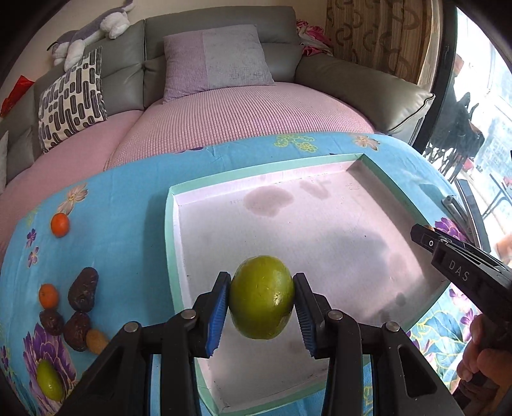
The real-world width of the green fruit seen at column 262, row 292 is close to 35 millimeters.
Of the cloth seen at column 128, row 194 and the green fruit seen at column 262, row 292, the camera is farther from the cloth.
